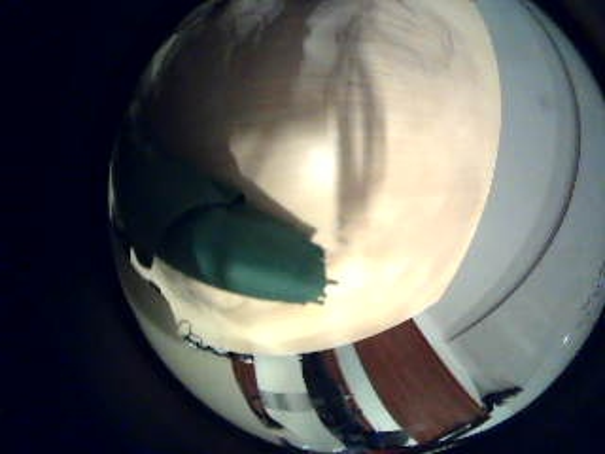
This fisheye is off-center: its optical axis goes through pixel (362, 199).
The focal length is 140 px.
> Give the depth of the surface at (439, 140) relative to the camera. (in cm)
6.9
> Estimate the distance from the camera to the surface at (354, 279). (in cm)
9.0
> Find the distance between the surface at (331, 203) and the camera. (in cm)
6.1
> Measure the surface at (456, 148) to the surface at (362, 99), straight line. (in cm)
6.7
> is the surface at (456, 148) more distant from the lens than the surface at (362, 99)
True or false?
True
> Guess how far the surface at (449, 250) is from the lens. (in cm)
13.1
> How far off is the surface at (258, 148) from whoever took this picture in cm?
4.0
